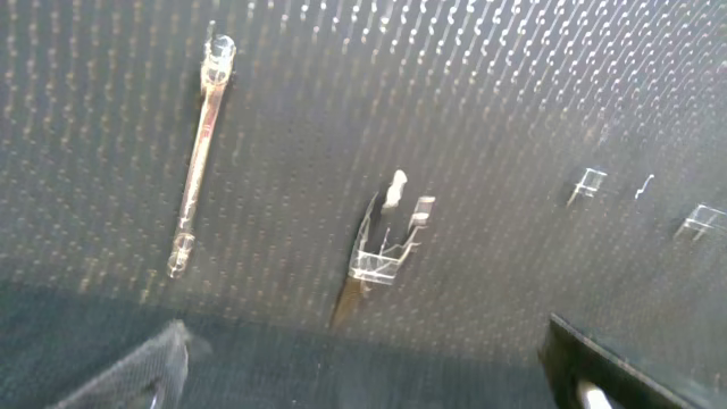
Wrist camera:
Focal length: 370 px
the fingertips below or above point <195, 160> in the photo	Below.
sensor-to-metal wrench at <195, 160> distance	31.4 centimetres.
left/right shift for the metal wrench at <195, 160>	15.1 centimetres left.
